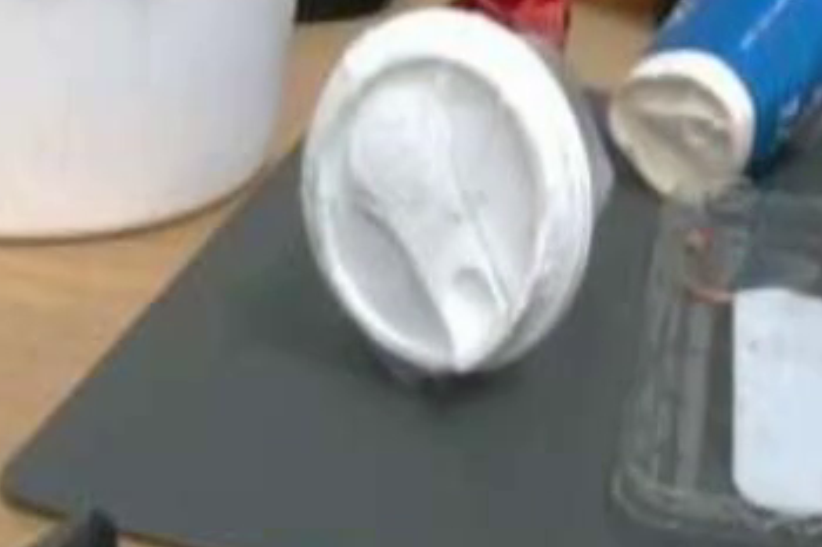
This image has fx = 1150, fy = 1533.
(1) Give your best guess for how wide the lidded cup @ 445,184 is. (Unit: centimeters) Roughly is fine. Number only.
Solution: 9
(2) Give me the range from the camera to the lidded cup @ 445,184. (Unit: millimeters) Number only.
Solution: 344
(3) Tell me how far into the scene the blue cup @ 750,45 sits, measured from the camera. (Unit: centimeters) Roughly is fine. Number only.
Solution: 50
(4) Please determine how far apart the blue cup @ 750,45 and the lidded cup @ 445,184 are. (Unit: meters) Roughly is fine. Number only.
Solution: 0.21
